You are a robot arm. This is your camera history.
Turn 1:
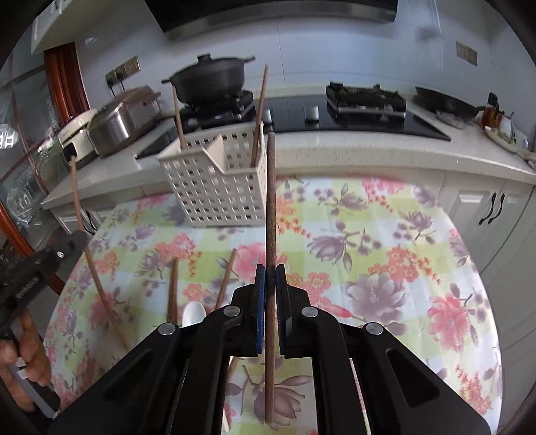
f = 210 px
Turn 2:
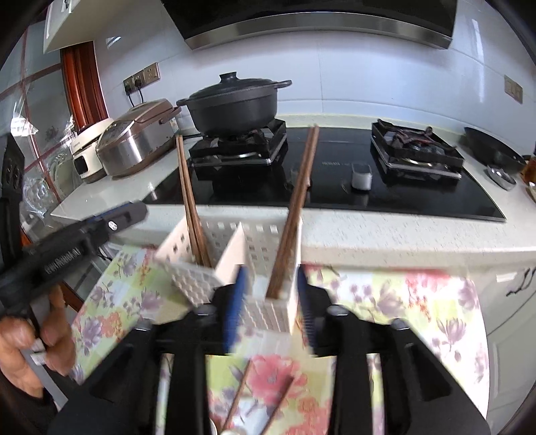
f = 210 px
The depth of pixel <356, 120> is 63.0 centimetres.
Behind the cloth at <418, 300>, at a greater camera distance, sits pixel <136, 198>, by 18.9 centimetres.
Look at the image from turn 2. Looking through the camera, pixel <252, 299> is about 19.5 centimetres away.
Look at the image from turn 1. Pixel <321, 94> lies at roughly 68.6 centimetres from the camera.
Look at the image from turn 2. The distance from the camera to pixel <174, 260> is 22.7 centimetres.
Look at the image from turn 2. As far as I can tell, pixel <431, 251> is 21.3 centimetres from the camera.
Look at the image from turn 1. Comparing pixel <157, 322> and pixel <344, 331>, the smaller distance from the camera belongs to pixel <344, 331>.
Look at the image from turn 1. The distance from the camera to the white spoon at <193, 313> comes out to 21.6 centimetres.
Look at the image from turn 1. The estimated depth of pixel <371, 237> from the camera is 28.6 centimetres.
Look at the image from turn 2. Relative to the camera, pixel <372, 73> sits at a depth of 51.3 centimetres.
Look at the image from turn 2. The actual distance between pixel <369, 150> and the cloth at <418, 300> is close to 37.7 centimetres.
